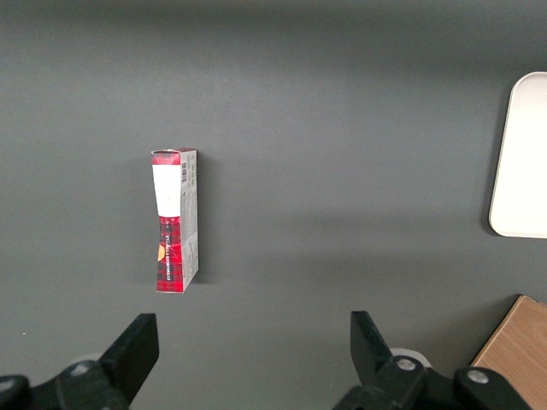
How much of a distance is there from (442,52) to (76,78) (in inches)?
21.88

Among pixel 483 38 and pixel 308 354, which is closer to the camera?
pixel 483 38

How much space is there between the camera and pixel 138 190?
53.5cm

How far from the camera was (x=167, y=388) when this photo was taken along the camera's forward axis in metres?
0.604

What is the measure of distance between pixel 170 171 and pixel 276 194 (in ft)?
0.581

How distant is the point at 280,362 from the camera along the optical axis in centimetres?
59.5

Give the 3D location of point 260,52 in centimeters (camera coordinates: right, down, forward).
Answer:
(-2.4, -23.6, 49.7)

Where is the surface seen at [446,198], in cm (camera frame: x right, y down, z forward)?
(28.0, -1.8, 54.1)

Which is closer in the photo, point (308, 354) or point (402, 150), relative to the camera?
point (402, 150)

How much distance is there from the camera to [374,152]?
0.526 metres

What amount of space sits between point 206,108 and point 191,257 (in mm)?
233

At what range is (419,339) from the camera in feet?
1.948

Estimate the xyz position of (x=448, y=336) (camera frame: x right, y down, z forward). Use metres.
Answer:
(0.308, 0.226, 0.589)

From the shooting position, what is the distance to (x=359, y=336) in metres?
0.123

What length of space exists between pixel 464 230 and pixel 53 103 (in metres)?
0.689

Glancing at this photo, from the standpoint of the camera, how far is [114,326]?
0.593 meters

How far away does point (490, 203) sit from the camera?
54.3cm

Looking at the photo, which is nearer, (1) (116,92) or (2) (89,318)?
(1) (116,92)

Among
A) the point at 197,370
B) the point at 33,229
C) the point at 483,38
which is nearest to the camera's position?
the point at 483,38

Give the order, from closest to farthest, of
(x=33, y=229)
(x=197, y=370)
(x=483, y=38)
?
(x=483, y=38)
(x=33, y=229)
(x=197, y=370)

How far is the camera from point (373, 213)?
545 mm

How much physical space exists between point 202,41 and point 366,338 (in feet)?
1.645

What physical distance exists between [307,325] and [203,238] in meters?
0.236
